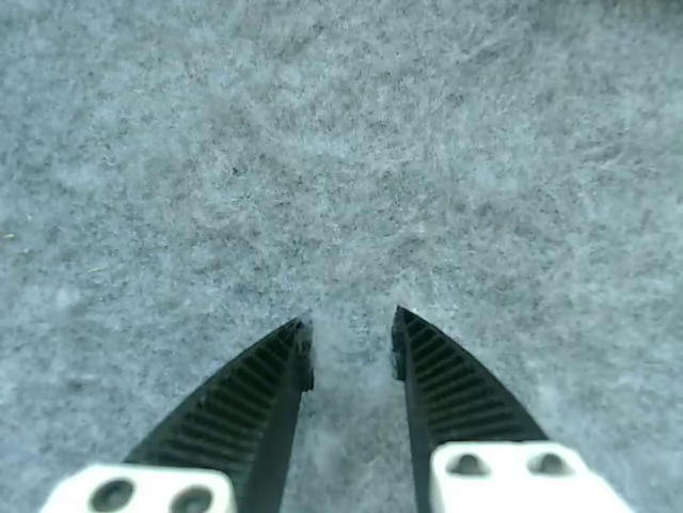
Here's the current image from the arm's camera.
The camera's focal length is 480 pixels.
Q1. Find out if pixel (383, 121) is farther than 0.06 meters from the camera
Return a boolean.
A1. true

